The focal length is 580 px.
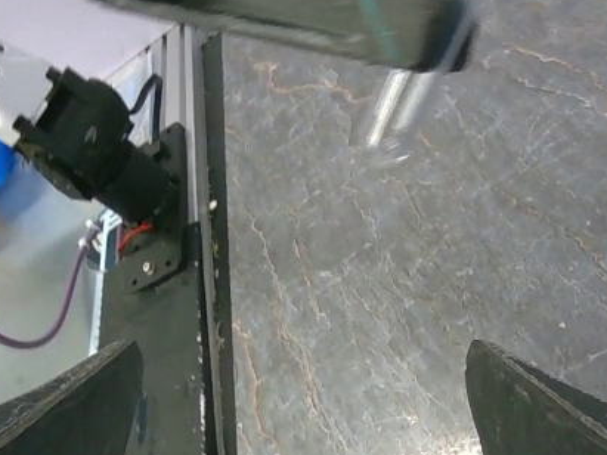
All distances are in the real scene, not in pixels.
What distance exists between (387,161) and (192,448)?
0.250 m

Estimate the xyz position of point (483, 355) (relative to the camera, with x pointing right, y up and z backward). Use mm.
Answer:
(43, -30, -135)

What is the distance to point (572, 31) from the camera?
403mm

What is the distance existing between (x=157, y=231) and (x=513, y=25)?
0.342 metres

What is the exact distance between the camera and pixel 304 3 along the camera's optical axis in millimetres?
126

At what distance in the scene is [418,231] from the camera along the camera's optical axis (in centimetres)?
38.6

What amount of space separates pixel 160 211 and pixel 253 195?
10.1cm

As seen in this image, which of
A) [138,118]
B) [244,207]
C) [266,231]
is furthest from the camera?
[138,118]

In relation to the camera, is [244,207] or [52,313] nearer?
[244,207]

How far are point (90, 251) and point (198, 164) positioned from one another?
14.9 cm

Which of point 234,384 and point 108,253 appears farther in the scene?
point 108,253

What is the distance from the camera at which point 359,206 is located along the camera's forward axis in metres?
0.427

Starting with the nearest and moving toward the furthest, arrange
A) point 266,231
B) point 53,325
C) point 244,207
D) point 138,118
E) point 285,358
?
point 285,358 → point 266,231 → point 244,207 → point 53,325 → point 138,118

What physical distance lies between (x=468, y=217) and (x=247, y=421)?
199 millimetres

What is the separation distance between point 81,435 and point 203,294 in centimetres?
36.9

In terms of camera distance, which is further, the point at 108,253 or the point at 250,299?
the point at 108,253

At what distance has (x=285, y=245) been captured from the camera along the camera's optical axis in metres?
0.449

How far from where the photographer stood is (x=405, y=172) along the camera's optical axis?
0.420 m

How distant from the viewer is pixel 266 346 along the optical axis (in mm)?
407

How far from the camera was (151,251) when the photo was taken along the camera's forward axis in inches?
20.66

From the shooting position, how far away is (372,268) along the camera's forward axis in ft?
1.281

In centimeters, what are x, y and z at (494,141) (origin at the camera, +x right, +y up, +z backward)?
(12.7, 5.7, -39.0)

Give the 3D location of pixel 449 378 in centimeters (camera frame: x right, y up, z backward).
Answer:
(8.3, -8.5, -31.9)
